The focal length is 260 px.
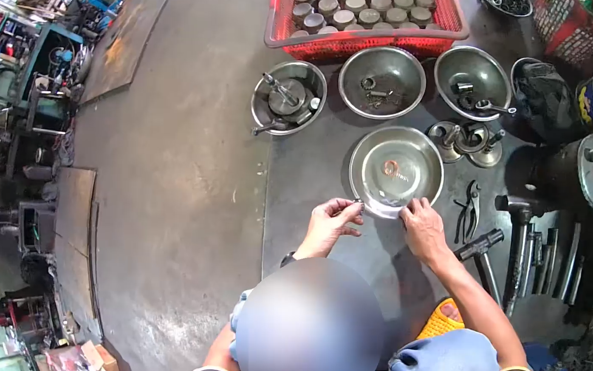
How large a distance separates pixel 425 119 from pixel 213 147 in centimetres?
58.6

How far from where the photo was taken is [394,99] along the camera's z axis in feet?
1.858

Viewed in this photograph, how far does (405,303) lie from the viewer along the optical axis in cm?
51.3

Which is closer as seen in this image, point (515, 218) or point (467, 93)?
point (515, 218)

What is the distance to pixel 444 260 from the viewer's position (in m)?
0.391

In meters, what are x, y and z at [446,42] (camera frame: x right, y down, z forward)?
(0.349, -0.352, 0.481)

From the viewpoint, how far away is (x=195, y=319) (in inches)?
28.03

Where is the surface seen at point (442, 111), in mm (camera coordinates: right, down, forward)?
(355, -187, 552)

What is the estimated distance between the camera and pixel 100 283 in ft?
2.934

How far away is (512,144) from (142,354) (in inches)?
58.54

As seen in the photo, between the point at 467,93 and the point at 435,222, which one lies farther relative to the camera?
the point at 467,93

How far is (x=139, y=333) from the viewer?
2.609 feet

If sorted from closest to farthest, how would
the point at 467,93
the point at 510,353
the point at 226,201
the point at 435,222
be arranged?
the point at 510,353, the point at 435,222, the point at 467,93, the point at 226,201

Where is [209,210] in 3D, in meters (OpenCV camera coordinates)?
(-0.251, 0.071, 0.723)

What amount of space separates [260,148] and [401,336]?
597 mm

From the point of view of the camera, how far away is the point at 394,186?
0.552 m

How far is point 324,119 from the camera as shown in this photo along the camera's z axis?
0.624 meters

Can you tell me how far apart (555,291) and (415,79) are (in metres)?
0.668

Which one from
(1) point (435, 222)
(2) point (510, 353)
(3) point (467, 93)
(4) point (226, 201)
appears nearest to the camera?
(2) point (510, 353)

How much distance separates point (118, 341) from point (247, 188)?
3.373ft

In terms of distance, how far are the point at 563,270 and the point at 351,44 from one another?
2.622ft

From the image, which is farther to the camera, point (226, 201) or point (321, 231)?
point (226, 201)

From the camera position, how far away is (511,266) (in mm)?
430
